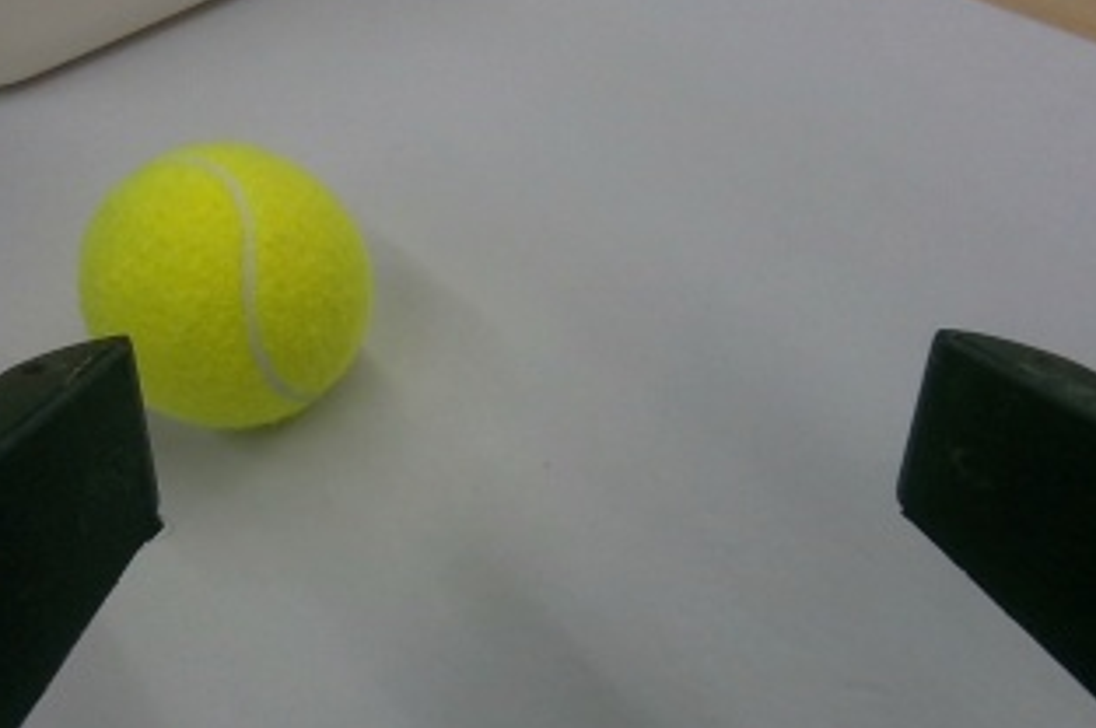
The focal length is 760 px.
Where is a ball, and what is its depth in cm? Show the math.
Position in the image: (225, 285)
Endpoints: (137, 169), (320, 395)
Apparent span = sqrt((320 - 137)^2 + (395 - 169)^2) = 291 px
True span ≈ 6.3 cm
Distance from the camera = focal length * true span / apparent span = 760 * 6.3 / 291 = 16.5 cm
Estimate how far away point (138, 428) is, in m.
0.086
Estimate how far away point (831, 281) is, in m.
0.226
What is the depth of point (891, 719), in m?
0.153
